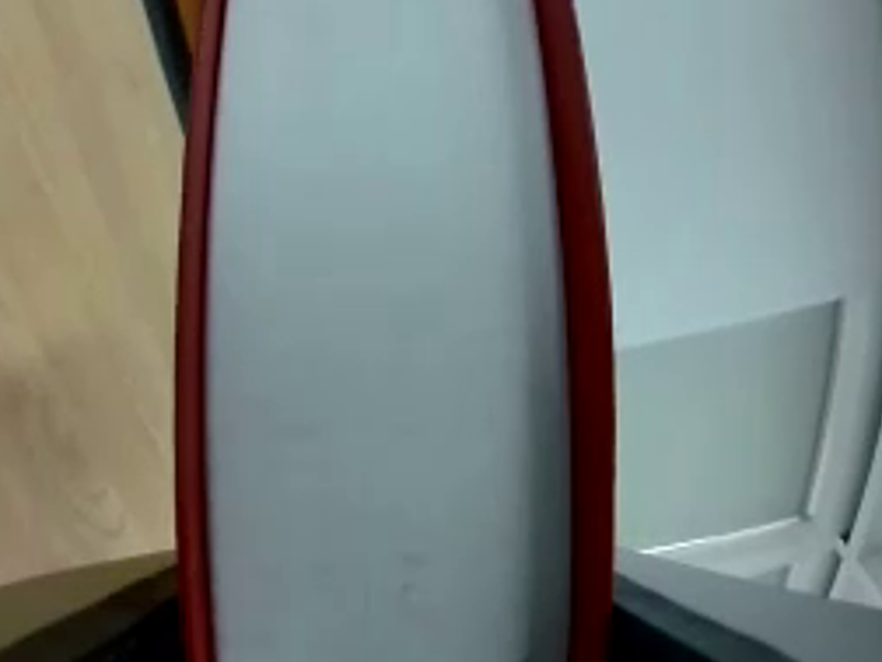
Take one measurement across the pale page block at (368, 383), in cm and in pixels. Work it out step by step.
Actual span ≈ 6.9 cm
Edges: (176, 383), (614, 383)
Apparent span = 614 - 176 = 438 px
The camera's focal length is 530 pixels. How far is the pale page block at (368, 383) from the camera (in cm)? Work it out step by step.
Distance = focal length × actual span / apparent span = 530 × 6.9 / 438 = 8.3 cm
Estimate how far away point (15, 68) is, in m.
0.27
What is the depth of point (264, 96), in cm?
8.1
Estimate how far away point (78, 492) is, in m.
0.29
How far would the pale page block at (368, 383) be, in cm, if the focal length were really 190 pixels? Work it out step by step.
Distance = focal length × actual span / apparent span = 190 × 6.9 / 438 = 3.0 cm
